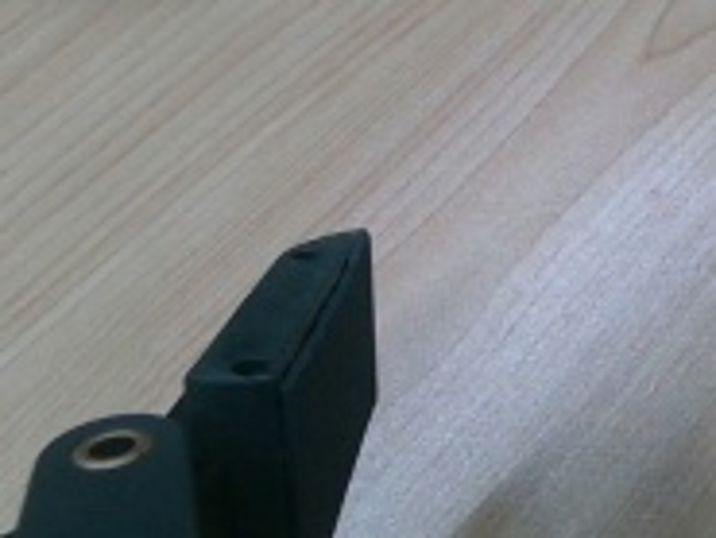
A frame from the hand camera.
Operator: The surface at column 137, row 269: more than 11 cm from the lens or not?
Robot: Yep
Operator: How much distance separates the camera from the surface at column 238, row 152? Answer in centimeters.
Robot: 17.6 cm
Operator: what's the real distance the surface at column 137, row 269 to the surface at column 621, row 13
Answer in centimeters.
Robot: 10.8 cm
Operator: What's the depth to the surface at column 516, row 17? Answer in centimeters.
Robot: 17.5 cm
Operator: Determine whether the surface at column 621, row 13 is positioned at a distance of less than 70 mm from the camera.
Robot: Nope
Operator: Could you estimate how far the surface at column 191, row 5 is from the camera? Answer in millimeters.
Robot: 207 mm
